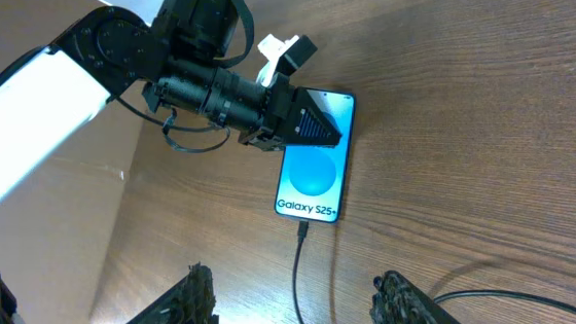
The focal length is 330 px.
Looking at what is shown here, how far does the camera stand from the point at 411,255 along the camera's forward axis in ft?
1.045

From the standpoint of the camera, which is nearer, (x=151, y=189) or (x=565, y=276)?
(x=565, y=276)

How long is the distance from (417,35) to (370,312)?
0.994 feet

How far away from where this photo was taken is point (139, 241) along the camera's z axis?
0.762 m

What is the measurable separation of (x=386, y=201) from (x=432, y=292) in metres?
0.099

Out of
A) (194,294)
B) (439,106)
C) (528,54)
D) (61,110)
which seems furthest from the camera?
(439,106)

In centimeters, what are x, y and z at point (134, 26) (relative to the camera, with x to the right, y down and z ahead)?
(-13.1, -11.6, 28.9)

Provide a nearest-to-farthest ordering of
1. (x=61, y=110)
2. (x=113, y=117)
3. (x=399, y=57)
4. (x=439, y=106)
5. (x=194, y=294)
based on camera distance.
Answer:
(x=194, y=294) < (x=61, y=110) < (x=439, y=106) < (x=399, y=57) < (x=113, y=117)

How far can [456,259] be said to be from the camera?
290 mm

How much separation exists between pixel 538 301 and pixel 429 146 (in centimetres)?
15.8

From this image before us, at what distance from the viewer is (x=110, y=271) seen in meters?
0.840

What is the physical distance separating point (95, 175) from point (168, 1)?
66.1 cm

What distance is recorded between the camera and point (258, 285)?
0.458 metres

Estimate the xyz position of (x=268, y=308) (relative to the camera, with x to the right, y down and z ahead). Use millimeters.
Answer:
(-24, 190, 434)

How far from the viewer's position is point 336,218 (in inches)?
15.22

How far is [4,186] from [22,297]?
0.699 meters

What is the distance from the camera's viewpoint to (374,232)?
352 mm

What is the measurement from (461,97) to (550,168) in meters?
0.102

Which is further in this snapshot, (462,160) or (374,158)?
(374,158)

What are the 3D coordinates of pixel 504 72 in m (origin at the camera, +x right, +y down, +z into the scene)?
(0.200, -0.083, 0.299)

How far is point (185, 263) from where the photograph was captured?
602mm

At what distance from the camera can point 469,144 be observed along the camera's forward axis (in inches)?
12.01

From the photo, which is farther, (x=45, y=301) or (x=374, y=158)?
(x=45, y=301)
